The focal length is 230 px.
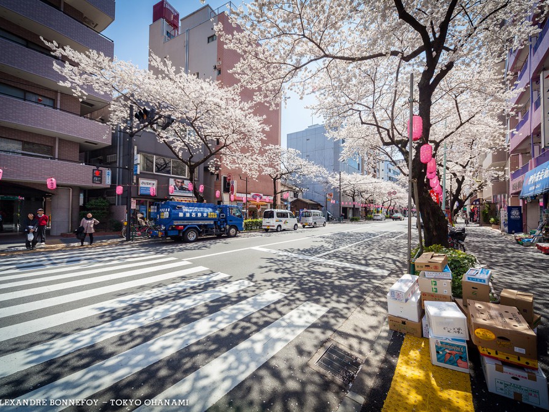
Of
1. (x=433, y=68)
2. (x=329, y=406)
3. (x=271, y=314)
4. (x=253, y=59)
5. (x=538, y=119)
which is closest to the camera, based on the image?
(x=329, y=406)

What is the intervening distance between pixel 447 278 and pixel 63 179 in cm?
2078

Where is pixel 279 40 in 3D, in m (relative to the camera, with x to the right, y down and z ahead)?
(0.18, -5.61, 7.69)

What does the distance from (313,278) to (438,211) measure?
478 centimetres

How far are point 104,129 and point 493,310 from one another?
22382 mm

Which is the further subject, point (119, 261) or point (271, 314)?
point (119, 261)

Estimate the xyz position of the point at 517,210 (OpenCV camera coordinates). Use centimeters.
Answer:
(1875, 34, 1673)

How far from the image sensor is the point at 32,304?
4.59 m

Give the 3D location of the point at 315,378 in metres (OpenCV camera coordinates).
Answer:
(0.47, 1.94, 2.54)

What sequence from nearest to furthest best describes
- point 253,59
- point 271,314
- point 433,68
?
1. point 271,314
2. point 433,68
3. point 253,59

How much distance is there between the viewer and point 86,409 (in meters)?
2.18

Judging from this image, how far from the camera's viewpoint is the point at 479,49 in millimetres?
8346

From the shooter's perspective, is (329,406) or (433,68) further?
(433,68)

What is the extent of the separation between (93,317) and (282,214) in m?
18.6

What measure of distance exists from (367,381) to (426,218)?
254 inches

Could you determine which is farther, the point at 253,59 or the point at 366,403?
the point at 253,59

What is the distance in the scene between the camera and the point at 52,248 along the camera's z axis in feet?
36.9

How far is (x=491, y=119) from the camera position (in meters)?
15.6

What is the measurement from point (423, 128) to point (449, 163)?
18.3 meters

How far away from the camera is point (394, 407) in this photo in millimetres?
2143

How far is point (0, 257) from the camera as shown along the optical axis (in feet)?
31.0

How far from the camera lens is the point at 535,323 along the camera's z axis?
2.83m

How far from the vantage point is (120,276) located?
20.7ft
